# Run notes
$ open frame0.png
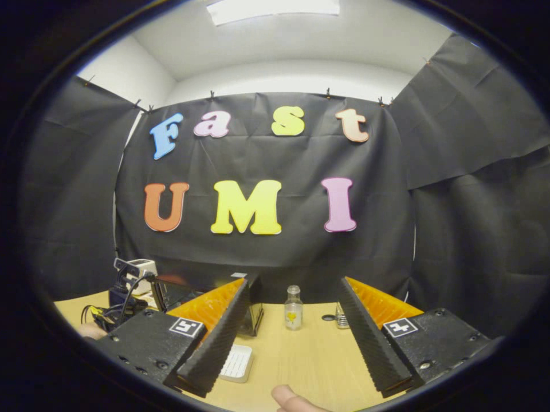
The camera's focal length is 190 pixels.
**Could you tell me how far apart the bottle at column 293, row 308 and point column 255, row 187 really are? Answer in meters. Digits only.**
0.654

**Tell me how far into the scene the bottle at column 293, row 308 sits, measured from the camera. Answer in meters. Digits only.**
0.503

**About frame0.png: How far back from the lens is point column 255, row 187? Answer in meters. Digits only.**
0.921

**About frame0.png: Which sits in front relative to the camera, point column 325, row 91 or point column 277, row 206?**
point column 277, row 206

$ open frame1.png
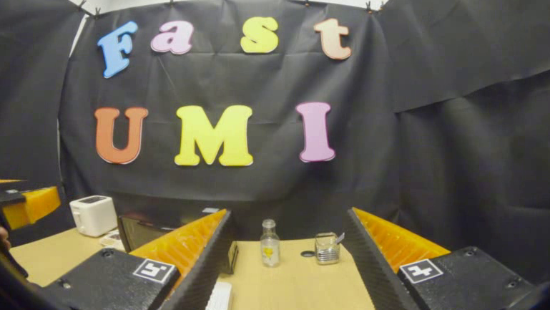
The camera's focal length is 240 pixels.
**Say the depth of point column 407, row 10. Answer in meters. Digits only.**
0.772

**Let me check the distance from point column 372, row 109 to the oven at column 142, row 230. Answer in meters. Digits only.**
1.109

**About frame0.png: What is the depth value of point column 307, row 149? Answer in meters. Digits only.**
0.943

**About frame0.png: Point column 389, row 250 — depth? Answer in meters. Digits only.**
0.794

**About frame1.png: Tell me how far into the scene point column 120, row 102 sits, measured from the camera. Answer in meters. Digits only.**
0.929

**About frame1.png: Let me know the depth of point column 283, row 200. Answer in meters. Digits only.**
1.019

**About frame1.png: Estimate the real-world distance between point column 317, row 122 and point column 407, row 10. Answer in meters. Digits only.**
0.812

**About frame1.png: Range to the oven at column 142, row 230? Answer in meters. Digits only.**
0.592

